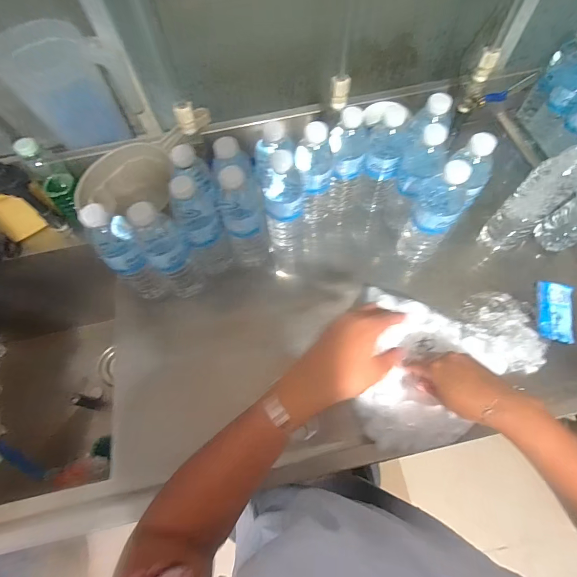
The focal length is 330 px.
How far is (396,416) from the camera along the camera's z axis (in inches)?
16.31

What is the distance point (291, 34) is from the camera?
61.9 centimetres

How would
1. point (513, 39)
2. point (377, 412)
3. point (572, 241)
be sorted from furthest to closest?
point (513, 39)
point (572, 241)
point (377, 412)

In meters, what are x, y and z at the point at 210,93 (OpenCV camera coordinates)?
(-0.152, -0.381, 0.645)

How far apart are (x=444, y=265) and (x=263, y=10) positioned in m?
0.568

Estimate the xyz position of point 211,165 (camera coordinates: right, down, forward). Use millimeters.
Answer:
(-114, -183, 490)

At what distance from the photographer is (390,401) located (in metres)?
0.426

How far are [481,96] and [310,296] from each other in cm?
46.3

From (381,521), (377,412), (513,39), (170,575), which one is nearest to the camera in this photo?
(170,575)

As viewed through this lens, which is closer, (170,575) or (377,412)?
(170,575)

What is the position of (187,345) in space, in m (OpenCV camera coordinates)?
(-0.174, 0.099, 0.566)

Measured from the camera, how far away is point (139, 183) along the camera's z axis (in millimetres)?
676

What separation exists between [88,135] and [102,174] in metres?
0.101

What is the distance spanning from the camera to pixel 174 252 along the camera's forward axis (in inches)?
18.98

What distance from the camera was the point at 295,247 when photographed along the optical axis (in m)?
0.640

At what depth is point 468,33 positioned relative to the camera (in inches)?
25.45

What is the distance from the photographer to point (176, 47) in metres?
0.581

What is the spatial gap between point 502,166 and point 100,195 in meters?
0.880

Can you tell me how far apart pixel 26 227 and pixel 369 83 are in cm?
78.5

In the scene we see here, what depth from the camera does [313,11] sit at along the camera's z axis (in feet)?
1.953

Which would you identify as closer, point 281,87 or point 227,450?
point 227,450

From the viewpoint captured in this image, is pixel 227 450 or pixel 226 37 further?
pixel 226 37

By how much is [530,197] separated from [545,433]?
0.347 m
